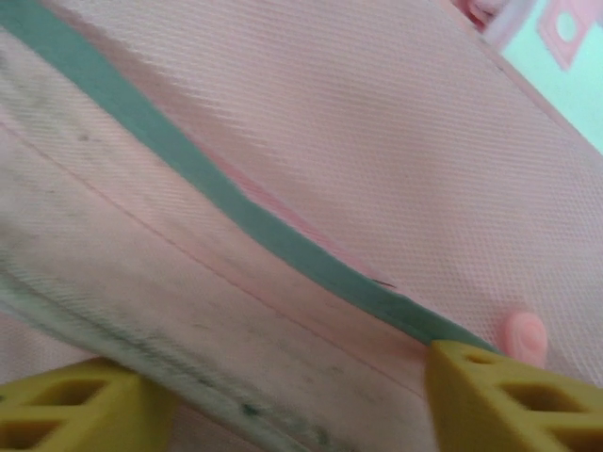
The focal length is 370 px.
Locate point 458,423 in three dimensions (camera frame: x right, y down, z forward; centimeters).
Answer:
(3.3, 4.2, 7.7)

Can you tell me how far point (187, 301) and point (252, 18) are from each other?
7.6cm

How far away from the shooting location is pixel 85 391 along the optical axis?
0.237 ft

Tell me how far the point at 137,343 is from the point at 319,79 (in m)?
0.081

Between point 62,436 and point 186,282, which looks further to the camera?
point 186,282

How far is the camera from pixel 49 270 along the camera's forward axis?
0.083 m

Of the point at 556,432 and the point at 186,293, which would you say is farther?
the point at 186,293

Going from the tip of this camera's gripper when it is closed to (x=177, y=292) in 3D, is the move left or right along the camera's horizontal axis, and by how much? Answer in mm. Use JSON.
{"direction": "left", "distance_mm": 32}

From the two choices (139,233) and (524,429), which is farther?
(139,233)

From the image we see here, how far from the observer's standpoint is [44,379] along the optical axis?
2.77 inches

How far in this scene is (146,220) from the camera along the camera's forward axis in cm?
9.1

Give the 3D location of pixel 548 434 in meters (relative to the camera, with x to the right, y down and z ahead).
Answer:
(0.038, 0.033, 0.057)

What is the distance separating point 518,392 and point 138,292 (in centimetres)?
8.5

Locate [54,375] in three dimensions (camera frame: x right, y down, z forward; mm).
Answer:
(-49, 30, 72)

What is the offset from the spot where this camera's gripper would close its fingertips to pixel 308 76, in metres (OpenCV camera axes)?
(0.000, -0.076, 0.006)

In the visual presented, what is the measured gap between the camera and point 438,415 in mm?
87

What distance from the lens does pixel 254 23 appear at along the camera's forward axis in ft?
0.324

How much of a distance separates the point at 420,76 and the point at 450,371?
82 millimetres

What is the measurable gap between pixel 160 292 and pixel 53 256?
2.5 centimetres

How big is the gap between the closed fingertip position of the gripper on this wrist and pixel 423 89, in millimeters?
85

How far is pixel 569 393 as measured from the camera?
66 mm

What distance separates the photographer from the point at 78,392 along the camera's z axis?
0.073 metres

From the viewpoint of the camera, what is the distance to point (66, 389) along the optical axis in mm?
72
